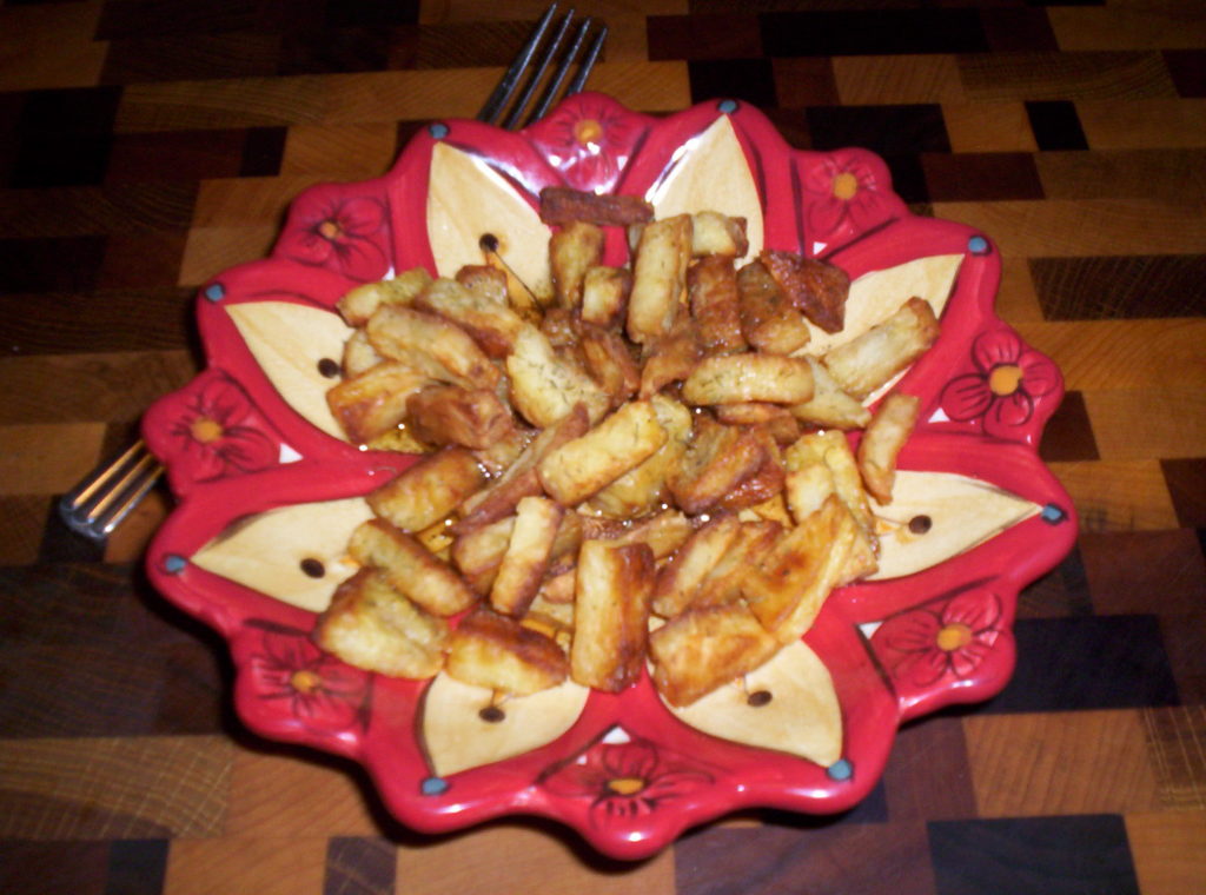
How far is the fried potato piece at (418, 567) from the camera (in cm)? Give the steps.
Edge pixels: (355, 529), (468, 609)
Physical size ≈ 3.2 cm
Size in the image = √((468 − 355)² + (609 − 529)²) = 138 px
Focal length ≈ 1280 px
Depth = focal length × physical size ÷ size in the image = 1280 × 3.2 ÷ 138 = 29.7 cm
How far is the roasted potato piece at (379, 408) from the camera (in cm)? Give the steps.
Edge pixels: (342, 432), (430, 379)
Physical size ≈ 2.6 cm
Size in the image = √((430 − 342)² + (432 − 379)²) = 103 px
Depth = focal length × physical size ÷ size in the image = 1280 × 2.6 ÷ 103 = 32.3 cm
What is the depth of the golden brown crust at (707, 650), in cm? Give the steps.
Edge pixels: (653, 680), (760, 624)
Physical size ≈ 2.7 cm
Size in the image = √((760 − 653)² + (680 − 624)²) = 121 px
Depth = focal length × physical size ÷ size in the image = 1280 × 2.7 ÷ 121 = 28.6 cm
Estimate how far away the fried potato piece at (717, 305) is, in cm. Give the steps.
Edge pixels: (707, 256), (721, 354)
Physical size ≈ 2.7 cm
Size in the image = √((721 − 707)² + (354 − 256)²) = 99 px
Depth = focal length × physical size ÷ size in the image = 1280 × 2.7 ÷ 99 = 34.9 cm
